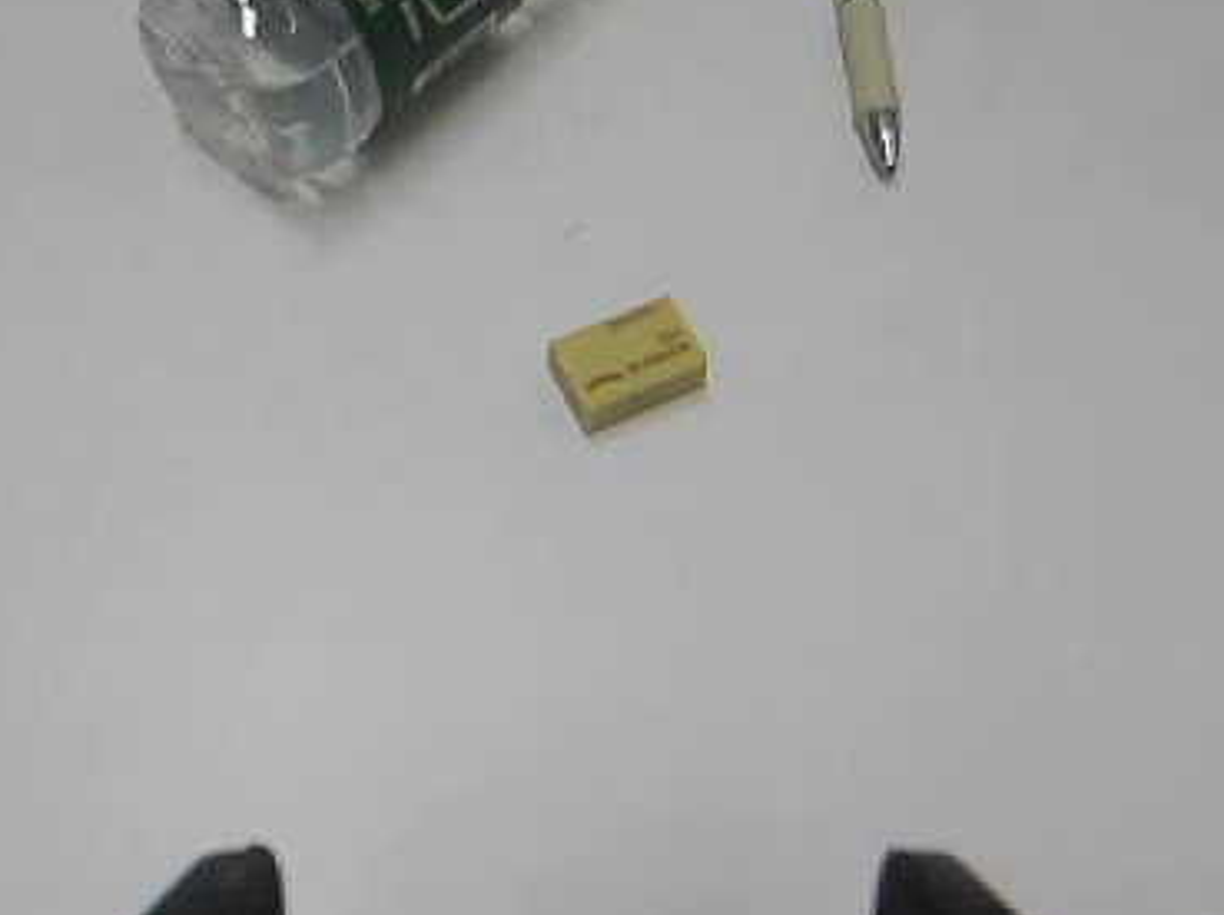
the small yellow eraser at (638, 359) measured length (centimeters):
3
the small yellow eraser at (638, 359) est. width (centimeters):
2
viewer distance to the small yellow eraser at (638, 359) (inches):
15
